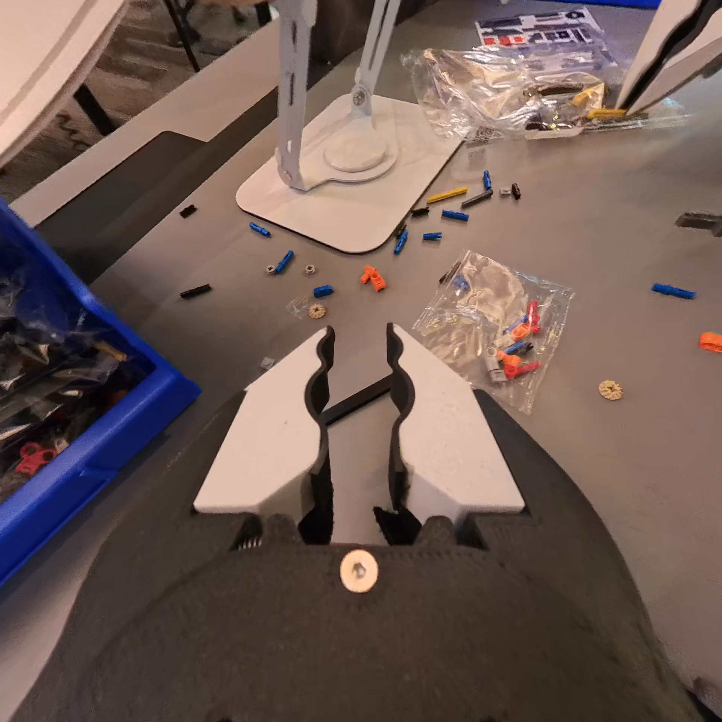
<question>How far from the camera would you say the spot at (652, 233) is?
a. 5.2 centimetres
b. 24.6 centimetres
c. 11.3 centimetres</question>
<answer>b. 24.6 centimetres</answer>
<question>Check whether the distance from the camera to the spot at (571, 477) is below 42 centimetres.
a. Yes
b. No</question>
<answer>a. Yes</answer>
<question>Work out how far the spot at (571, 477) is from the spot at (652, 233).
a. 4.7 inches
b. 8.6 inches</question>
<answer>b. 8.6 inches</answer>
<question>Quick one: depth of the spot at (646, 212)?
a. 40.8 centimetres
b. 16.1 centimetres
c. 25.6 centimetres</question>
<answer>c. 25.6 centimetres</answer>
